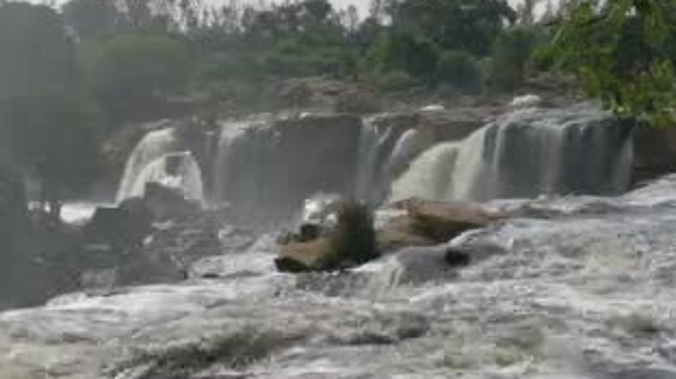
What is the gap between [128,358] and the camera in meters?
8.20

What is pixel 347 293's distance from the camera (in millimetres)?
11001

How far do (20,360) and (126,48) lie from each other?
48.2 m

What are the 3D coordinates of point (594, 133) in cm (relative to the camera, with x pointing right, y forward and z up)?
(465, 2184, 102)

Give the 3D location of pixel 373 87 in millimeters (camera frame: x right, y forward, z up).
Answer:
(1396, 47127, 3972)

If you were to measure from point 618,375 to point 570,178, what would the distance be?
49.8ft

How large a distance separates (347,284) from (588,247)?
8.03 ft

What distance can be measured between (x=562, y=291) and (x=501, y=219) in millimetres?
3636

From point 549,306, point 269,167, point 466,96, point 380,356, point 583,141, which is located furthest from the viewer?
point 466,96

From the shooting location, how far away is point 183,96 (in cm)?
5628

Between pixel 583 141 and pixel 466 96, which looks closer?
pixel 583 141

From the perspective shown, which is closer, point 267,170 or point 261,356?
point 261,356

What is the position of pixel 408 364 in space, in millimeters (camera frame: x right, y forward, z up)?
(438, 7464, -1092)

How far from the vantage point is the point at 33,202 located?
147 feet

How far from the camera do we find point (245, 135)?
33.1 metres

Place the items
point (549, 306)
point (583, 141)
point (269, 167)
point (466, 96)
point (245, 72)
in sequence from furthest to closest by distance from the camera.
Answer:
point (245, 72) → point (466, 96) → point (269, 167) → point (583, 141) → point (549, 306)

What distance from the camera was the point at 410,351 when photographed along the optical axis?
25.8 ft

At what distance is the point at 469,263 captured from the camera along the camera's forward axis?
11.4 metres

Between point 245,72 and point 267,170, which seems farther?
point 245,72

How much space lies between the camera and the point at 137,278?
2682 cm

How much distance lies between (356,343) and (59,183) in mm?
33437

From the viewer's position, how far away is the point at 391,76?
47.5 meters

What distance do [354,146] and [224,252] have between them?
16.5 feet
